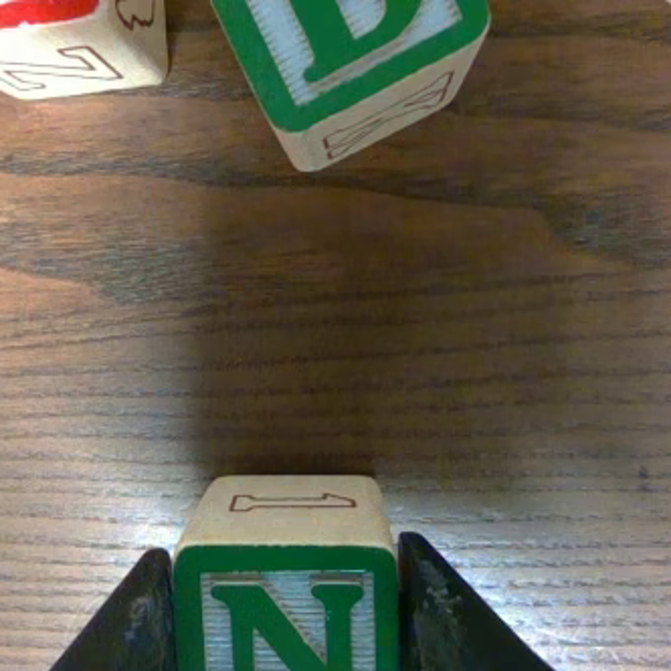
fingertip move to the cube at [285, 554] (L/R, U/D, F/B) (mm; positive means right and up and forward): [3, 13, -5]
